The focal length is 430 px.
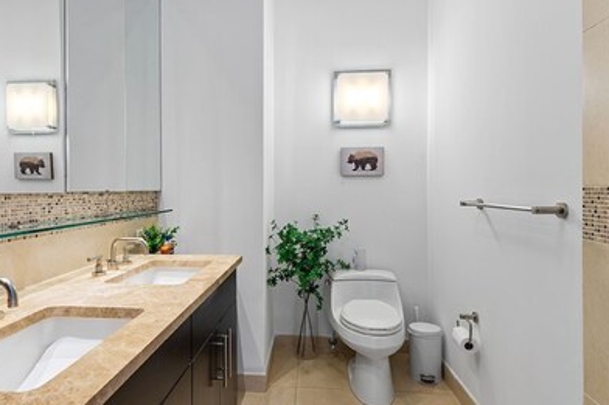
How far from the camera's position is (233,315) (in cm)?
218

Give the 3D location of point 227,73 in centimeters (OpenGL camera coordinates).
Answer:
(-46, 77, -249)

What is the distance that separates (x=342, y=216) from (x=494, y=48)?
151cm

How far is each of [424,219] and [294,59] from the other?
1494mm

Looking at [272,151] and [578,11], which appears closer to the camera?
[578,11]

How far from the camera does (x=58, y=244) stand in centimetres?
161

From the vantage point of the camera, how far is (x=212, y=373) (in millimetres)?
1708

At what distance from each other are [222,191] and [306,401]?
1.28 m

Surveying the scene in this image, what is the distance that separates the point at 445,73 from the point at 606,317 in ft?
5.91

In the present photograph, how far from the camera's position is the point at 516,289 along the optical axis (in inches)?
73.0

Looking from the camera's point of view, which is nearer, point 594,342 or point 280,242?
point 594,342

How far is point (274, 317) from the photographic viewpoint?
315 centimetres

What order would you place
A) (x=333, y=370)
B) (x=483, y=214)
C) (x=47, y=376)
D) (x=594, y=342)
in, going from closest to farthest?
(x=47, y=376)
(x=594, y=342)
(x=483, y=214)
(x=333, y=370)

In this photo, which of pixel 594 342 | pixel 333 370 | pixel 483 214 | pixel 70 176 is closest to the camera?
pixel 594 342

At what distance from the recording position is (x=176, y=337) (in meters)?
1.25

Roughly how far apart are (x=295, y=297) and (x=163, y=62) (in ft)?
6.08

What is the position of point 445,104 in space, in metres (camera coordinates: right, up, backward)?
(0.86, 0.61, -2.75)

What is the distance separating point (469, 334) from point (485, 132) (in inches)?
39.2

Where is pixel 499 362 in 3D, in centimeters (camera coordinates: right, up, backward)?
(86, -71, -202)

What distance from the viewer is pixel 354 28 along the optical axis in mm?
3102

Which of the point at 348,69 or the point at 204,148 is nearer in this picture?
the point at 204,148

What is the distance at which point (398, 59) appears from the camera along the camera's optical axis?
3.12m

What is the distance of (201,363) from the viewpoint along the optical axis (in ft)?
5.08
